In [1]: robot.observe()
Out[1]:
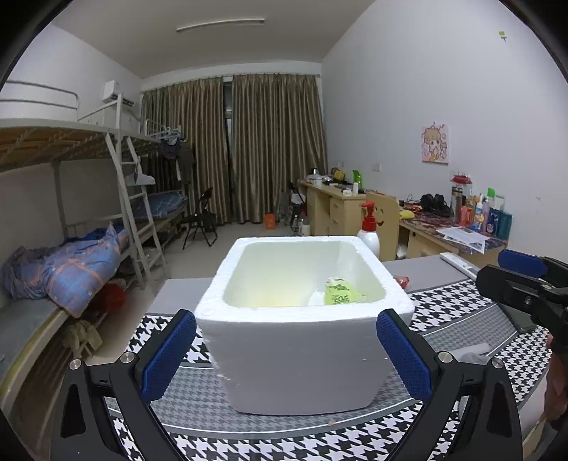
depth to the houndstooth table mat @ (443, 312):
35 cm
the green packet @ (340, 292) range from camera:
23 cm
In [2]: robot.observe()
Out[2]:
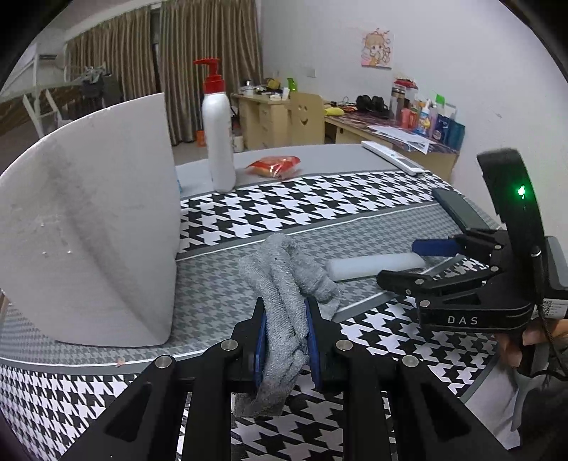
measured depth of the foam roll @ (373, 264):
20 cm
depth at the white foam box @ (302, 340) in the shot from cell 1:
15 cm
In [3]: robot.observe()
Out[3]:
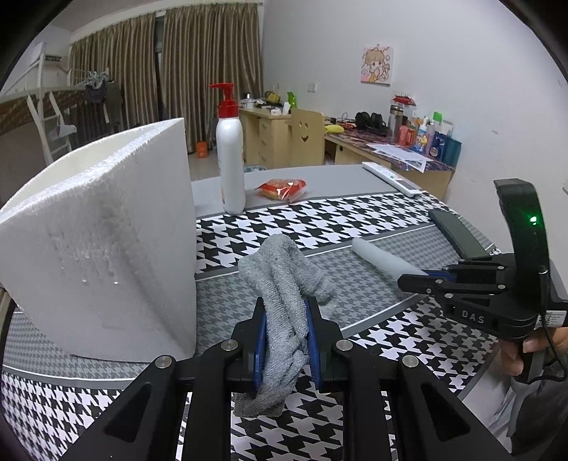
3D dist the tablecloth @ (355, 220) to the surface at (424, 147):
95 cm
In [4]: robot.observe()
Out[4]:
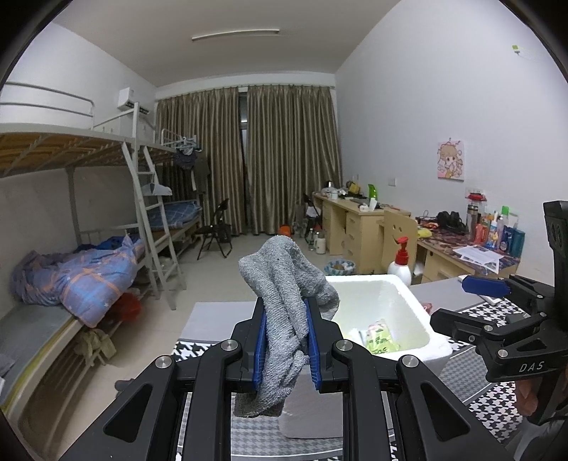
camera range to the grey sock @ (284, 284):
11 cm
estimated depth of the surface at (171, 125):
313 cm
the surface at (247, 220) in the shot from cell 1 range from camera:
389 cm
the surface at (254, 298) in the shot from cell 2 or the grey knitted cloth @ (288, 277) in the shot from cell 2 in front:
the grey knitted cloth @ (288, 277) in the shot from cell 2
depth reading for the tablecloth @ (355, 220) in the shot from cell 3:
34 cm
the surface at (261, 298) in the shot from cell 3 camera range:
12 cm
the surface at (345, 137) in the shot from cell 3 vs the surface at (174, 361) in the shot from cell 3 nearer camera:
the surface at (174, 361) in the shot from cell 3
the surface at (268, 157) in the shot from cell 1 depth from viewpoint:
353 cm
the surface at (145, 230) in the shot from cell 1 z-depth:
165 cm
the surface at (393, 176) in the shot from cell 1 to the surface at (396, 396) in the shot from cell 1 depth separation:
167 cm
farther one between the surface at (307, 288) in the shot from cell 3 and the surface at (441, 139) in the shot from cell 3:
the surface at (441, 139) in the shot from cell 3
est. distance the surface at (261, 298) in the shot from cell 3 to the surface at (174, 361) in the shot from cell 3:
6 cm
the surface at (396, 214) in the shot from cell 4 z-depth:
120 cm
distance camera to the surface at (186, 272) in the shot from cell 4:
244 cm
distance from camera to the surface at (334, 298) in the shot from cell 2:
16 cm
